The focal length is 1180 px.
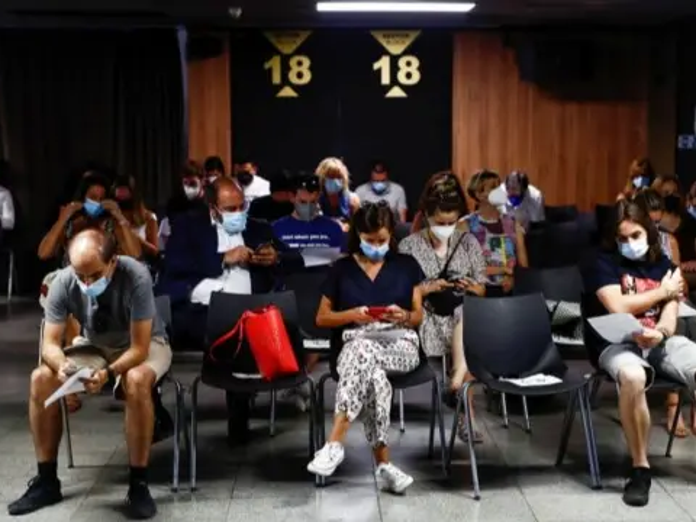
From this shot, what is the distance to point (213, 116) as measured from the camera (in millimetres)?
12202

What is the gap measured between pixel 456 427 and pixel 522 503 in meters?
0.52

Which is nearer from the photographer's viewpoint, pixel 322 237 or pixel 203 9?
pixel 322 237

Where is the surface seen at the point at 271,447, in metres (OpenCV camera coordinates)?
(-0.39, 0.95, 6.03)

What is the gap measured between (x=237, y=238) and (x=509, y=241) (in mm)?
1606

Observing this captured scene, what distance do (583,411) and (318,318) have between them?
130 cm

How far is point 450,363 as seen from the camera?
20.2ft

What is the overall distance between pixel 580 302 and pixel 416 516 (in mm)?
1654

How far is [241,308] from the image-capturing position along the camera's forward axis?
18.6 feet

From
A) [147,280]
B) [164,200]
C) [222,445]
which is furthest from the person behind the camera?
[164,200]

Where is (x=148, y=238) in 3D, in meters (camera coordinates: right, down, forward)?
(-1.33, -0.15, 7.91)

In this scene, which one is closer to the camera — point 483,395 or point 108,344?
point 108,344

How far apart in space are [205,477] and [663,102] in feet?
25.4

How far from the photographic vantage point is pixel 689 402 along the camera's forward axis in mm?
6610

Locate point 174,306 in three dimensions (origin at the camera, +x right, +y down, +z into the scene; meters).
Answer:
(-0.89, 0.23, 6.10)

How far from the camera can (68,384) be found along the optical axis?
4.82 m

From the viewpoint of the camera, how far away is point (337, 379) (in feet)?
17.8

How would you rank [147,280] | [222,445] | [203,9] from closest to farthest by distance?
1. [147,280]
2. [222,445]
3. [203,9]

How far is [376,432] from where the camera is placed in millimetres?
5272

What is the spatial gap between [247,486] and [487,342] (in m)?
1.30

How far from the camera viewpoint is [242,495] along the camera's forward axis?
5262 mm

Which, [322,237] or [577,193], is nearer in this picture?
[322,237]

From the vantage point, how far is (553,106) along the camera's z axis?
40.1 ft
